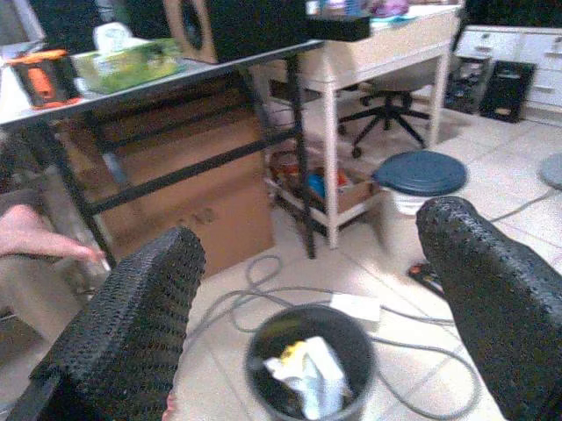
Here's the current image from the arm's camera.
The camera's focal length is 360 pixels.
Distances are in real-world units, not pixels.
- direct distance pixel [42, 365]–pixel [300, 149]: 1012 mm
- range to pixel [507, 296]: 67 mm
- camera proximity pixel [375, 261] vs pixel [282, 347]: pixel [282, 347]
- direct distance pixel [61, 115]–pixel [375, 261]: 985 mm
- depth of pixel [42, 365]: 58 mm
- far object pixel [296, 342] vs pixel [300, 149]: pixel [300, 149]
- true distance pixel [507, 296] to pixel [282, 347]: 787 mm
- pixel [61, 115] distance from lens: 638 mm
